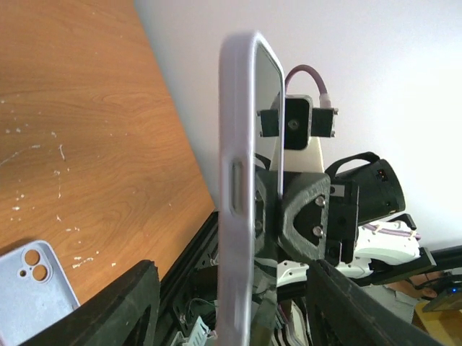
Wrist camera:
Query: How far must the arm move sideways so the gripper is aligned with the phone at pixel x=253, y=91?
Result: 6 mm to the right.
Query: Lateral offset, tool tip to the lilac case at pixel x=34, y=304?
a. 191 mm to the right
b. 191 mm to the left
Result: b. 191 mm to the left
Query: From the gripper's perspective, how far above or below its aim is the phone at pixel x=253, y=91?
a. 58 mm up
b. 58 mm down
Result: a. 58 mm up
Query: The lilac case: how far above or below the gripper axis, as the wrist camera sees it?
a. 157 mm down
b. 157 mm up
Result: a. 157 mm down
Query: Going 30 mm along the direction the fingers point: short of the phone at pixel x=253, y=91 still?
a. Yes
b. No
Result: b. No
